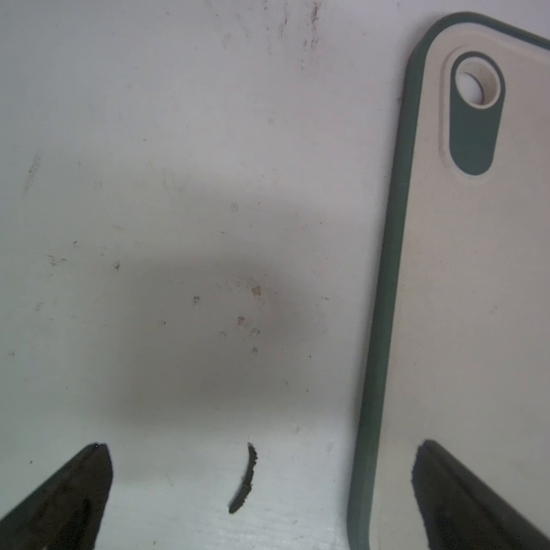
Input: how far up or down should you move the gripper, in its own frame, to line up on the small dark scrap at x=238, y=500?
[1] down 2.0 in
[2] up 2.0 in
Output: 1
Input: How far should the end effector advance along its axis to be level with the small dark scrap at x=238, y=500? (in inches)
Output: 0.7 in
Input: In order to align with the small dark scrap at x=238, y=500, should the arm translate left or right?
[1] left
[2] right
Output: 1
